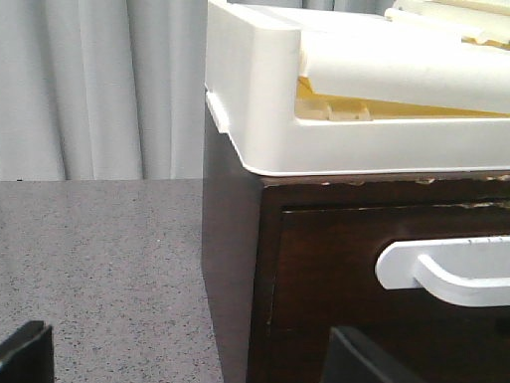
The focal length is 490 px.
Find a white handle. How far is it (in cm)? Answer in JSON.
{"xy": [464, 273], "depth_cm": 26.6}
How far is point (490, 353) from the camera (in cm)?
30.7
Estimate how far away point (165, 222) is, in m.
0.66
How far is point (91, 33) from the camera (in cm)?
66.8
